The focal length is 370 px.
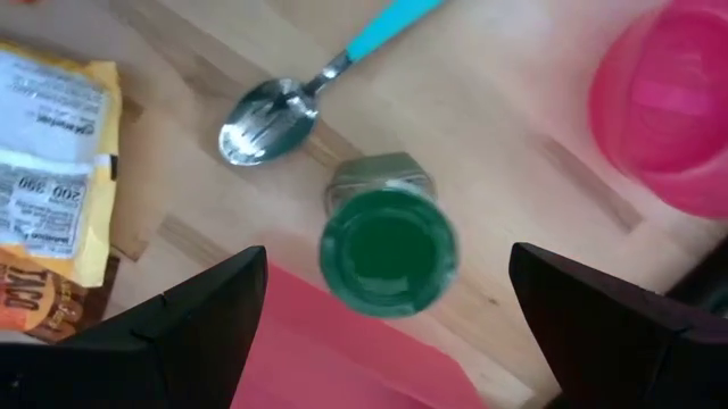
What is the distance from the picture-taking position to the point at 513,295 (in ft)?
0.779

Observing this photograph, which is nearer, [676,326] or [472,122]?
[676,326]

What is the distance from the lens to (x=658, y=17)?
0.197 meters

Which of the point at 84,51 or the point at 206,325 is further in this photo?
the point at 84,51

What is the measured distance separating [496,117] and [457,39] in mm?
49

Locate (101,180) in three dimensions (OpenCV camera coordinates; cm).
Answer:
(-13.9, -1.1, 19.7)

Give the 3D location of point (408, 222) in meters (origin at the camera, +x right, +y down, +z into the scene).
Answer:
(0.015, 0.006, 0.116)

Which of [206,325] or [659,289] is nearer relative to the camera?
[206,325]

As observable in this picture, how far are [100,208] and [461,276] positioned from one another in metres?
0.213

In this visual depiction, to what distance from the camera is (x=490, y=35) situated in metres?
0.202

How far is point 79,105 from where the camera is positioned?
0.604ft

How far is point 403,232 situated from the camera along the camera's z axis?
0.117 meters

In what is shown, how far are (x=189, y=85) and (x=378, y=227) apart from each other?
15.8 cm

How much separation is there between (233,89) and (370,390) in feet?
0.703

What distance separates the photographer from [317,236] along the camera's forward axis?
230 millimetres

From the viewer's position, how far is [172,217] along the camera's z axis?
228 mm

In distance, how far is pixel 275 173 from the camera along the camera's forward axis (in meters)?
0.221

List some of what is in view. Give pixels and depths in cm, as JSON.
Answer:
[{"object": "blue-handled spoon", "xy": [307, 92], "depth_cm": 20.8}, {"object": "green-lidded spice jar", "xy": [387, 245], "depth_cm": 11.8}]
